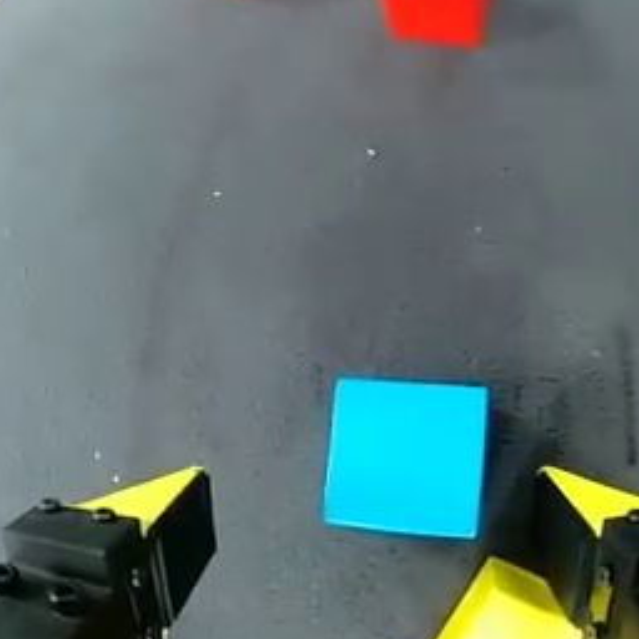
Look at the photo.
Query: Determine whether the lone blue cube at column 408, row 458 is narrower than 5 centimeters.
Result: Yes.
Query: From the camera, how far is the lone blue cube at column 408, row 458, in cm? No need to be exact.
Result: That's 9 centimeters.
